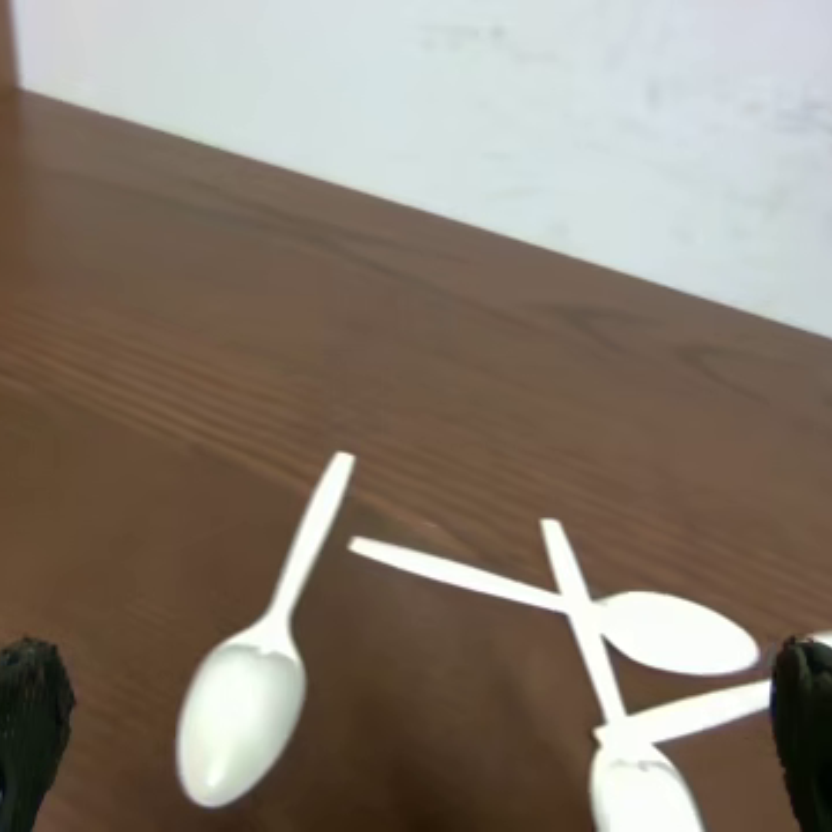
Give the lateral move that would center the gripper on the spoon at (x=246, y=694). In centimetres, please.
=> 5.5 centimetres left
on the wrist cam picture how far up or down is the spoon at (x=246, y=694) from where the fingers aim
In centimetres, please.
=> 12.2 centimetres down
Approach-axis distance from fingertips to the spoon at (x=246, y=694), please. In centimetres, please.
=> 11.4 centimetres
